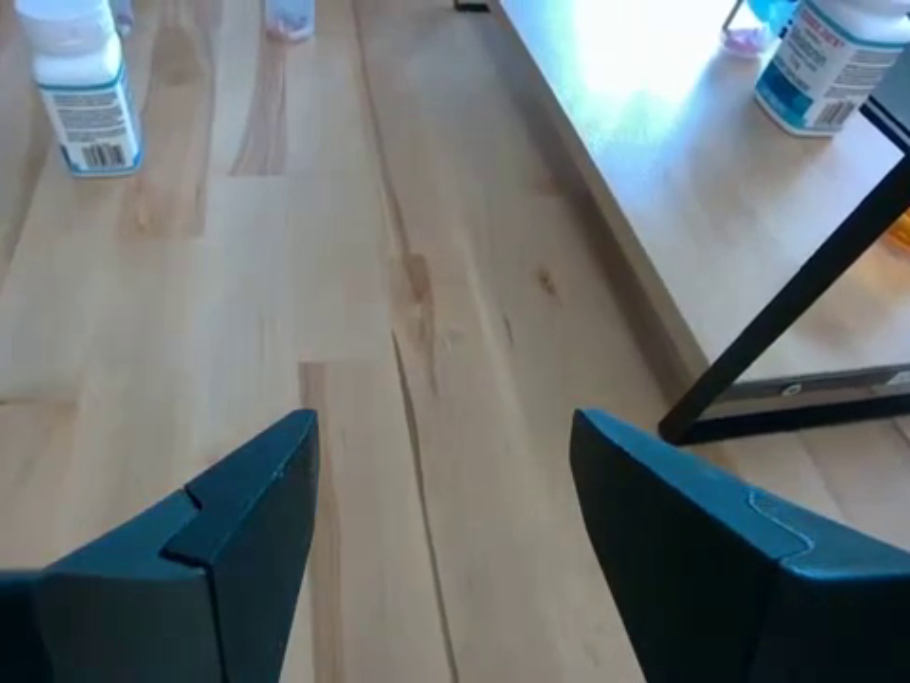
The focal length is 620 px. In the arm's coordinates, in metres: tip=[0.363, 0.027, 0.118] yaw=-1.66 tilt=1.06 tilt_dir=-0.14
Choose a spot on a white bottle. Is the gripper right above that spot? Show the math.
White bottle: pixel (91, 82)
Spot straight below the gripper: (408, 636)
Error right in the image ≈ -0.154 m
Error up in the image ≈ 0.224 m
Image right, in the arm's axes = (cos(yaw), sin(yaw)) = (cos(-1.66), sin(-1.66)) = (-0.089, -0.996)
Image up, in the arm's axes = (-sin(yaw), cos(yaw)) = (0.996, -0.089)
Move = error right × image right + error up × image up = -0.154 × (-0.089, -0.996) + 0.224 × (0.996, -0.089) = (0.237, 0.133) m
New position = tip + move = (0.363, 0.027) + (0.237, 0.133) = (0.600, 0.160) m
Length of the move = √(0.237² + 0.133²) = 0.272 m
Lined up (within 0.02 m)? 0.272 ≥ 0.02, so no
